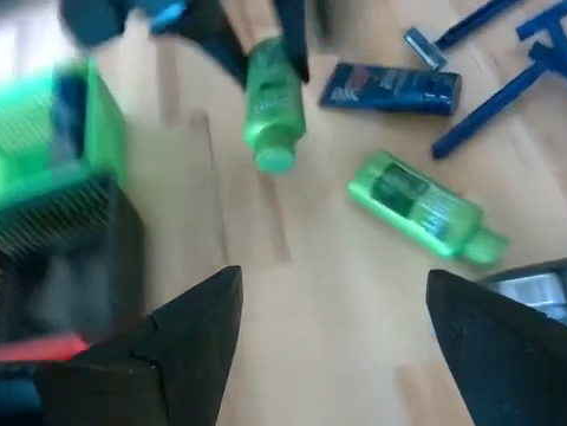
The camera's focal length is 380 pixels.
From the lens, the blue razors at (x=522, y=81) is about 274 mm away.
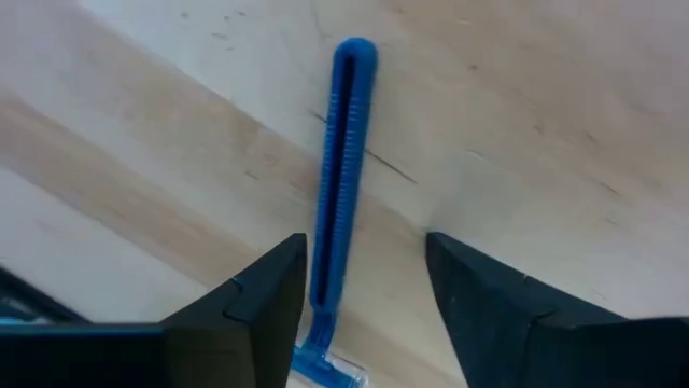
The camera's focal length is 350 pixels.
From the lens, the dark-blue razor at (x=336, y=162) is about 94 mm away.
